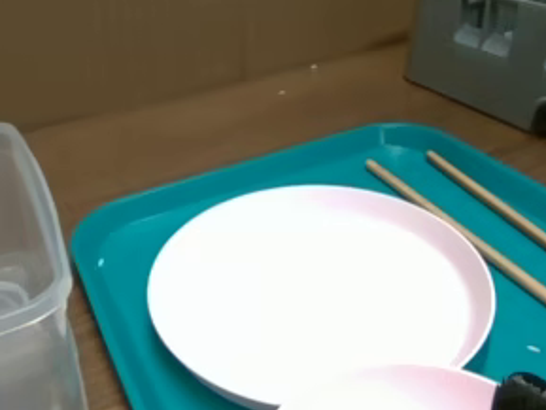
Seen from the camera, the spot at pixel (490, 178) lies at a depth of 45.4 cm.
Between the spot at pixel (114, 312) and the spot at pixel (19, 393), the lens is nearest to the spot at pixel (19, 393).
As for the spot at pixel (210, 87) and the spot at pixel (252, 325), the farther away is the spot at pixel (210, 87).
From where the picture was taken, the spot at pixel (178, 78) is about 63.0 cm away.
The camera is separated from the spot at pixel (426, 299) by 35.2 cm.
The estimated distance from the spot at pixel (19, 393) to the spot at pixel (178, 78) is 45.6 cm.
